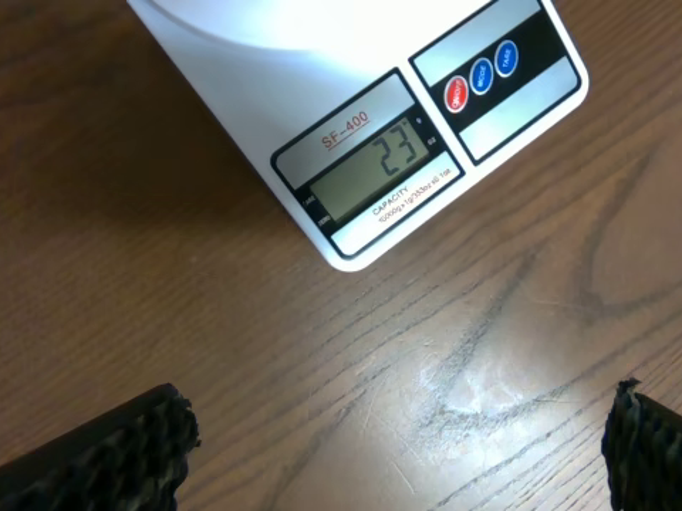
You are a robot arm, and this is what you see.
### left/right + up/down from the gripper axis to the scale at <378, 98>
0.010 m to the left; 0.046 m up

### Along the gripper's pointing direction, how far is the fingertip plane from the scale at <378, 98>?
0.135 m

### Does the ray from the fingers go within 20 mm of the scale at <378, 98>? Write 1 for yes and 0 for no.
0

